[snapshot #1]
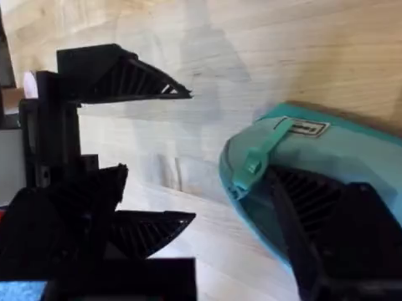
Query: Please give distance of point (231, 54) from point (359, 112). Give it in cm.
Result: 12.9 cm.
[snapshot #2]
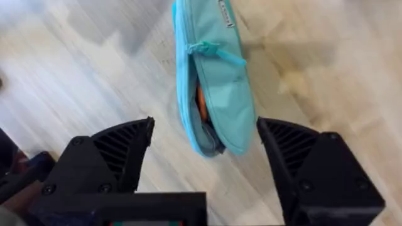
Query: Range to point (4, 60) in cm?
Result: 38.4 cm.
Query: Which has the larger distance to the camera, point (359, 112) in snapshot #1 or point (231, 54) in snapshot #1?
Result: Point (231, 54) in snapshot #1.
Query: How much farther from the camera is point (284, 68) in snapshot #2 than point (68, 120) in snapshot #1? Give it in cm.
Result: 9.7 cm.
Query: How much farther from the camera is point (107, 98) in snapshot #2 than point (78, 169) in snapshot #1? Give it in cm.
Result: 12.0 cm.
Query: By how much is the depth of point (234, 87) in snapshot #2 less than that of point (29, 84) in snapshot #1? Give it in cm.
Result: 36.4 cm.
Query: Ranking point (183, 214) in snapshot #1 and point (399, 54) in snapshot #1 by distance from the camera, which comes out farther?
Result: Point (183, 214) in snapshot #1.
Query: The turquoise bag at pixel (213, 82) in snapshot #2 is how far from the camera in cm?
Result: 28.5 cm.
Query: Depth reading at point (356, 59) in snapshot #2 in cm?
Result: 33.0 cm.
